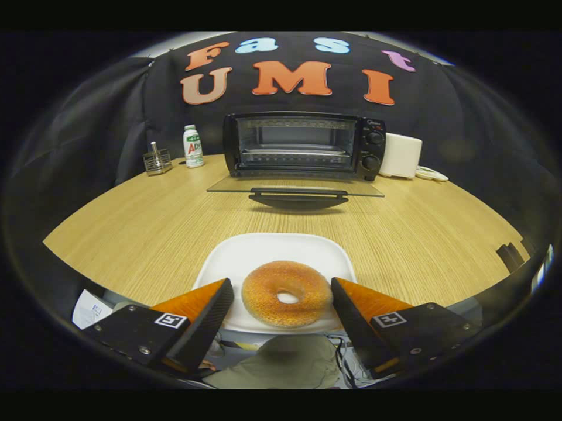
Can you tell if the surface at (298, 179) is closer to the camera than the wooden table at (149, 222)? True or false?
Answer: false
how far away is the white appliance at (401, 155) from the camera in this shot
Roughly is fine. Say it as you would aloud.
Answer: forty-two centimetres
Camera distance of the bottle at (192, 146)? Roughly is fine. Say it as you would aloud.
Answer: fifty-four centimetres
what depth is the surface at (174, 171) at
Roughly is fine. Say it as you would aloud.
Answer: fifty-nine centimetres
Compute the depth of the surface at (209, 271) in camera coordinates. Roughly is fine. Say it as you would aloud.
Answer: eighteen centimetres
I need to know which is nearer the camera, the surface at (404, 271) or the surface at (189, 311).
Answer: the surface at (189, 311)
